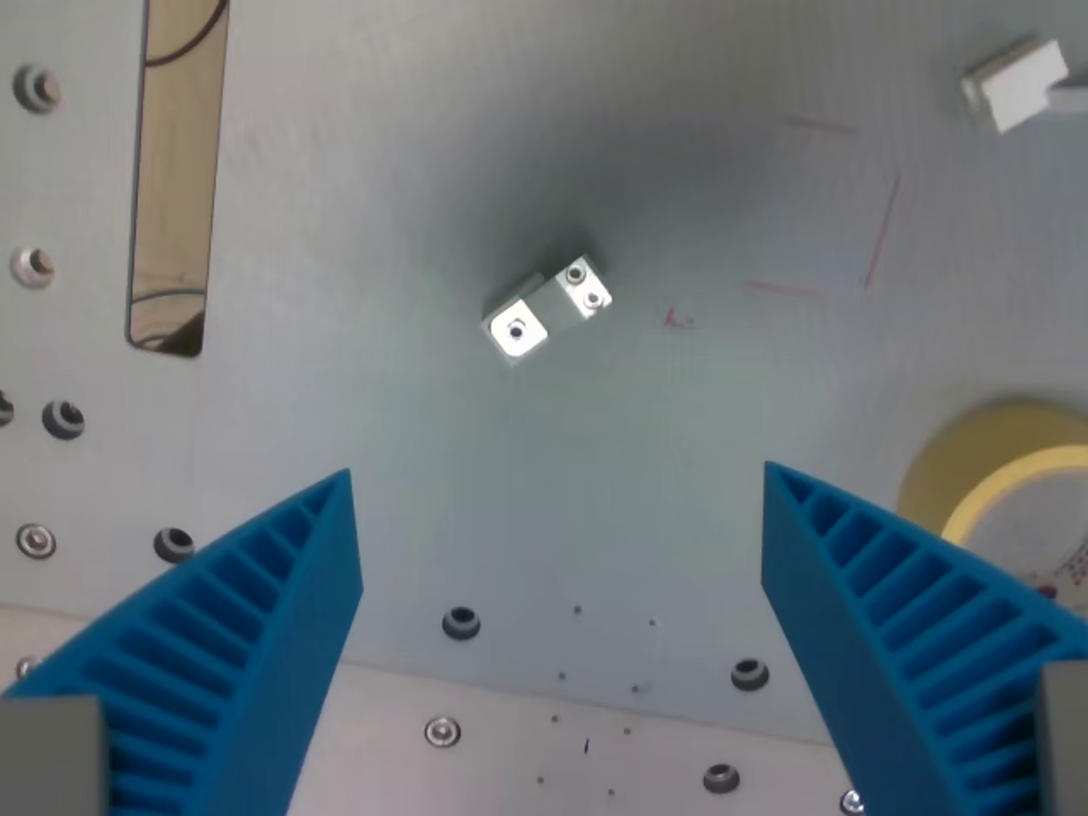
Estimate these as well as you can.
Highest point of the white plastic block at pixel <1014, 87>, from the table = 2 cm
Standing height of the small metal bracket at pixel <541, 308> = 3 cm
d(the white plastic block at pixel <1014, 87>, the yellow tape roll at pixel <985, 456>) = 14 cm
